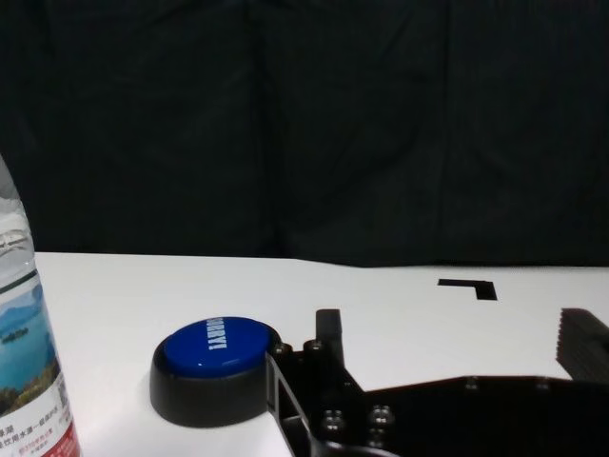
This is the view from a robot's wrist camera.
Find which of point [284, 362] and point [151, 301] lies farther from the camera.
point [151, 301]

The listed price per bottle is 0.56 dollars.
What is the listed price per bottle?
0.56 dollars

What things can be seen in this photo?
There is a blue push button on a black base, a clear plastic bottle with a label, a black L-shaped mark, a black gripper and a dark cloth.

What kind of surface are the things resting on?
They are resting on a plain white tabletop.

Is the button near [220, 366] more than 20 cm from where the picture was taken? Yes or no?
yes

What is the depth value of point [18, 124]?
58.0 cm

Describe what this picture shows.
A robot gripper reaches over a white table that holds a push button and a partly visible plastic bottle, with dark cloth hanging behind.

